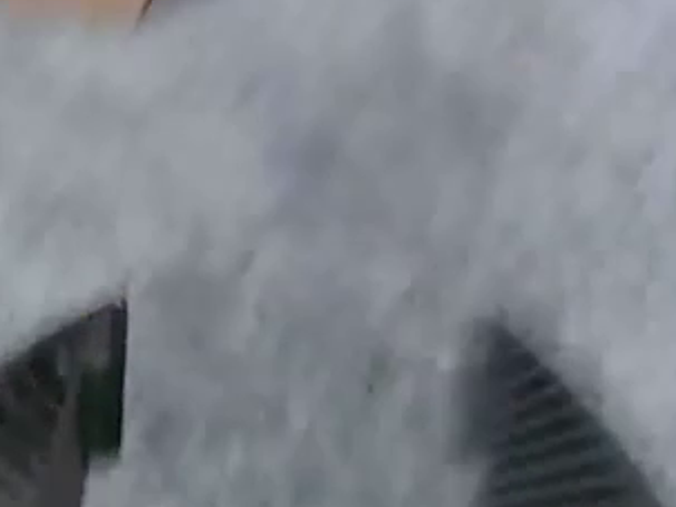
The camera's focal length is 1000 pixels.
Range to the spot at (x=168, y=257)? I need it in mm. Roughly 168 mm.
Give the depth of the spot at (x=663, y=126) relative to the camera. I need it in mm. Close to 205 mm.
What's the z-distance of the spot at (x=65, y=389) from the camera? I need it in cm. Estimated at 10.7 cm.
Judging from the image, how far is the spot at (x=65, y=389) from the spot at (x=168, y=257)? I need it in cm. Around 6.3 cm, point to point.
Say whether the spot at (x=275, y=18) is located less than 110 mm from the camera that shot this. no
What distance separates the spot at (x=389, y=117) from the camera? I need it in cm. About 18.6 cm.
